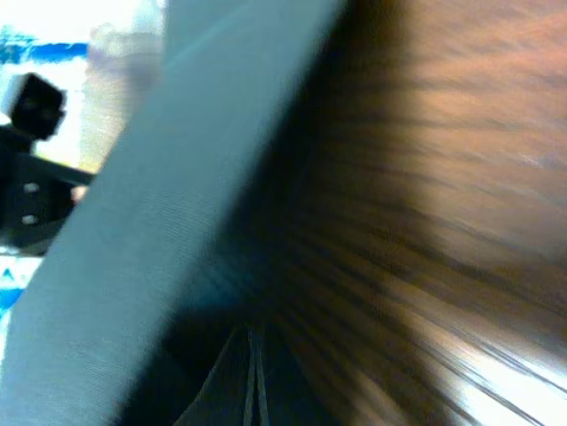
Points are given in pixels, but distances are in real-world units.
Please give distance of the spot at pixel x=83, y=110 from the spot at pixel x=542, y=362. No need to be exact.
32in
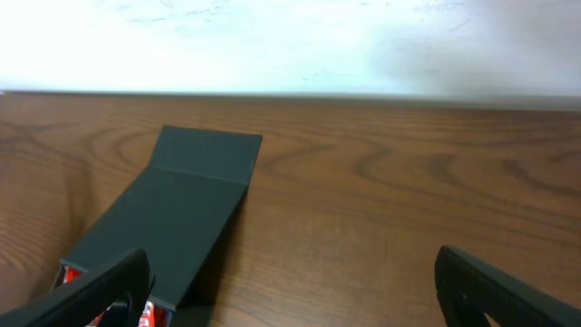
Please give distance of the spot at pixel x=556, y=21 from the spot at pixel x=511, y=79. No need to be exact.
3in
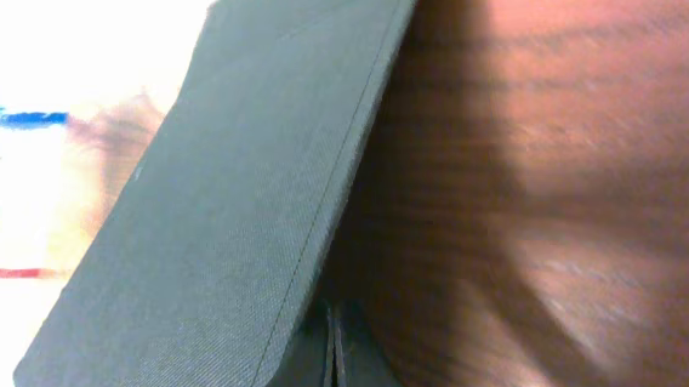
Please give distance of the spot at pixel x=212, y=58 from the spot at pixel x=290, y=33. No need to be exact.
3in
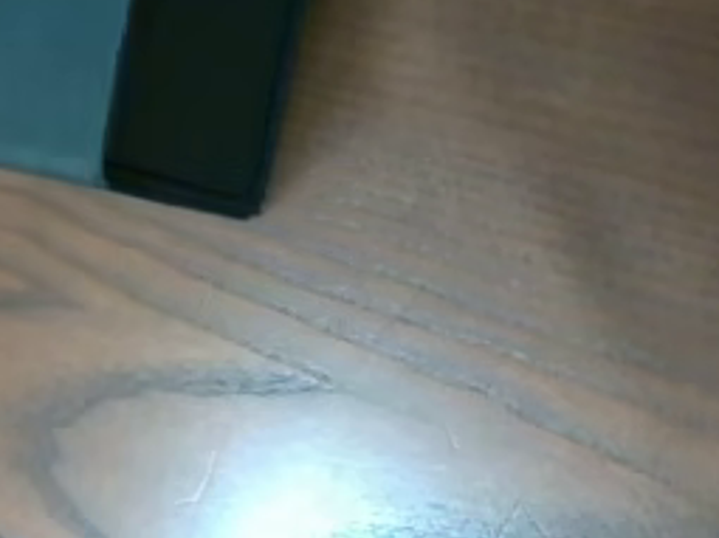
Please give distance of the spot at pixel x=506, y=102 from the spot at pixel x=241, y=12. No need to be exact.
3in
